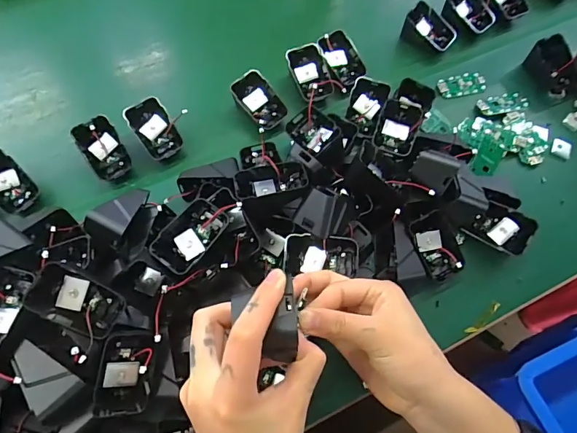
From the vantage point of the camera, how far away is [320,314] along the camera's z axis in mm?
278

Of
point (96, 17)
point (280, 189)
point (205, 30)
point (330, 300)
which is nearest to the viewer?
point (330, 300)

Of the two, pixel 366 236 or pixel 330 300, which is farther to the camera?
pixel 366 236

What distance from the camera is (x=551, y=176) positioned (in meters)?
0.491

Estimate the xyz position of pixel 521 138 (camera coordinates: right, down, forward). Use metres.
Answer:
(0.287, -0.096, 0.502)

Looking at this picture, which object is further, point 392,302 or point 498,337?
point 498,337

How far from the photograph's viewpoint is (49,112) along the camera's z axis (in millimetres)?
505

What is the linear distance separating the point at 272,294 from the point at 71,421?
233 mm

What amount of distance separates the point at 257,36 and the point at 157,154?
368 mm

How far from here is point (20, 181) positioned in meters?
0.447

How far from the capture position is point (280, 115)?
499 millimetres

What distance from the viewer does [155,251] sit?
0.367 m

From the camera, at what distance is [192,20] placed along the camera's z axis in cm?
70.2

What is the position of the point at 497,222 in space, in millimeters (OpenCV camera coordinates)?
(231, 7, 449)

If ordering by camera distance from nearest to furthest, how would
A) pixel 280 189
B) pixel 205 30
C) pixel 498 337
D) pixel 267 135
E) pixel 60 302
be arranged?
pixel 60 302, pixel 280 189, pixel 267 135, pixel 205 30, pixel 498 337

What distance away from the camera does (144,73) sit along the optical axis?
694mm

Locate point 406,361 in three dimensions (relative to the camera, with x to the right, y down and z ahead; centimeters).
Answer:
(8.0, 9.8, 27.6)

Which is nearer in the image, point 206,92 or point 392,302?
point 392,302

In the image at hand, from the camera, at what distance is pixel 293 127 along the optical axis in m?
0.460

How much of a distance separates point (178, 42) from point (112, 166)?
1.118ft

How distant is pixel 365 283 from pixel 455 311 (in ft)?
0.558

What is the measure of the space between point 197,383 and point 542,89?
1.790ft

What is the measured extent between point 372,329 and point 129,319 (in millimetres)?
221
